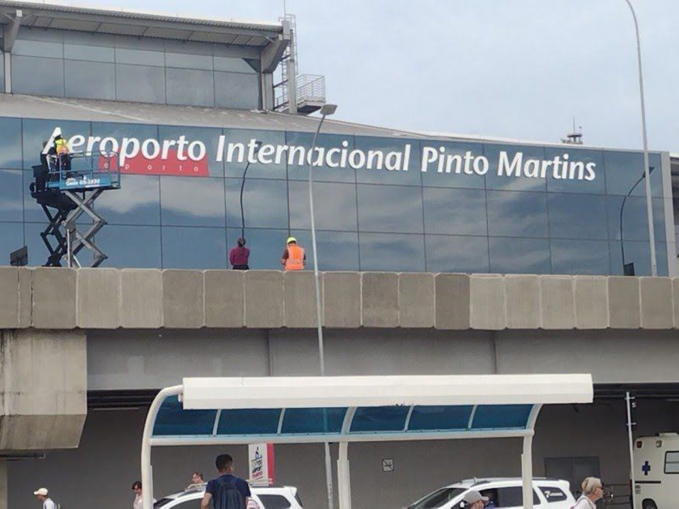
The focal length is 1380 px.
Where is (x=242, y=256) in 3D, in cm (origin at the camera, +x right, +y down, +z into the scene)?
(-237, 5, 3362)

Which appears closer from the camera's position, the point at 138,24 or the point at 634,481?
the point at 634,481

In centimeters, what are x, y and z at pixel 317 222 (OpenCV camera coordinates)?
(-85, -122, 5266)

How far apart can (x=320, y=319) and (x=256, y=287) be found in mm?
1673

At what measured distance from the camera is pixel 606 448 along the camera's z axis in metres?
45.4

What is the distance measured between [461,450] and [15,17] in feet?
87.2

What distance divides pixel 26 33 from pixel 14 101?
5075mm

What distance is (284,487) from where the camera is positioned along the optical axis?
2459 cm

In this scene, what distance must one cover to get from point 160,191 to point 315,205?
20.3 ft

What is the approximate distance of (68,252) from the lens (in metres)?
41.1

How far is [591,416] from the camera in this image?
4538cm

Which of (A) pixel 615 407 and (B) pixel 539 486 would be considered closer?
(B) pixel 539 486

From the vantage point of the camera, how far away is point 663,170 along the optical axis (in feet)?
193

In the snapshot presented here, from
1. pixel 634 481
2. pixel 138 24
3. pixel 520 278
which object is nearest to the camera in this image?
pixel 520 278

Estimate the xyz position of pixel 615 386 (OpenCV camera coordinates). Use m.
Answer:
(7.96, 3.80, 39.69)

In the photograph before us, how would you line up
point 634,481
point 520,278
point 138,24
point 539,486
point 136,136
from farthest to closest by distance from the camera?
point 138,24, point 136,136, point 634,481, point 520,278, point 539,486

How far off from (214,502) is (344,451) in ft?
7.63

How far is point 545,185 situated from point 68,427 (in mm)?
32445

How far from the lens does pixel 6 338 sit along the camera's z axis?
2795cm

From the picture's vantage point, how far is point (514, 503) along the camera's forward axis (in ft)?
87.0

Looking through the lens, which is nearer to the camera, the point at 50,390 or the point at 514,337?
the point at 50,390

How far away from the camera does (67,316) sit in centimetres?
2838

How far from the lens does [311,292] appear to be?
30.8m
